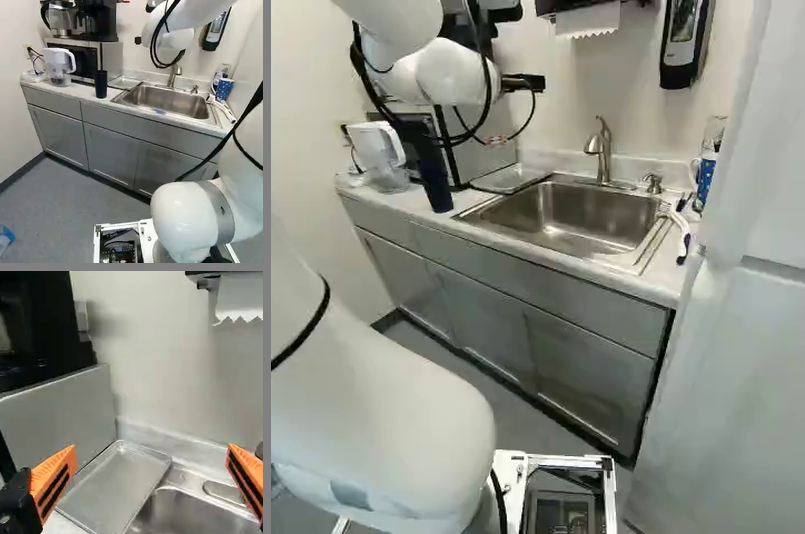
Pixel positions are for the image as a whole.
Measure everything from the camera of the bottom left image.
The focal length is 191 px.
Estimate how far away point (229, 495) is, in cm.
53.2
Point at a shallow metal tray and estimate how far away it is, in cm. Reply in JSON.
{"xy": [119, 486], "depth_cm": 57.1}
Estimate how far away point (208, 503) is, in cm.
52.3
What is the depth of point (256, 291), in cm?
27.1
